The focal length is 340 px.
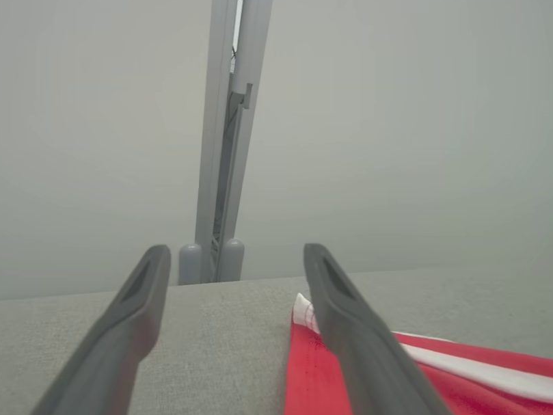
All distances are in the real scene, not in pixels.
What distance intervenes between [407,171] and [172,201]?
0.425 meters

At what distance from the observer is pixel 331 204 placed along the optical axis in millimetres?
630

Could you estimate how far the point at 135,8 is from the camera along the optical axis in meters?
0.384

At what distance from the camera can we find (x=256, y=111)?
0.505 meters

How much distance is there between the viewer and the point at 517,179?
741mm

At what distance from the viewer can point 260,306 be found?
0.286 metres

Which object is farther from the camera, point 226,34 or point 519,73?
point 519,73

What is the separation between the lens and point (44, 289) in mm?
504

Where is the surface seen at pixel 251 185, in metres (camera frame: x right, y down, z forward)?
(-0.042, -0.037, 0.562)

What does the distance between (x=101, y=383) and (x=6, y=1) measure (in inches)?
18.12

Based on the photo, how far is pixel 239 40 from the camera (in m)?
0.453

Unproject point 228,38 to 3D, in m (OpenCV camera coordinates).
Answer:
(-0.062, -0.219, 0.441)

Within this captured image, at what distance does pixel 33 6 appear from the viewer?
13.71 inches

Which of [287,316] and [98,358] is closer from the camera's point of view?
[98,358]

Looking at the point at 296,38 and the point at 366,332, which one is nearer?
the point at 366,332

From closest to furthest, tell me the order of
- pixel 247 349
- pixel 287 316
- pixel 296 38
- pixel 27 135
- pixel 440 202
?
pixel 247 349 → pixel 287 316 → pixel 27 135 → pixel 296 38 → pixel 440 202

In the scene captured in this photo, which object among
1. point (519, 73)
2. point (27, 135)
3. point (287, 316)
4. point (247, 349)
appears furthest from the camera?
point (519, 73)

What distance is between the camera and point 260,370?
21.9 centimetres

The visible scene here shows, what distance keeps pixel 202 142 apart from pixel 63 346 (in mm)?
341

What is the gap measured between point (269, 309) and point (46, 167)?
36.7 cm

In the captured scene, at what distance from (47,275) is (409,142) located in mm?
652

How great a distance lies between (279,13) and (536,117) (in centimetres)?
54.2

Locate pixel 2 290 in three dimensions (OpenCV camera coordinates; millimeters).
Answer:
(-440, 133, 482)
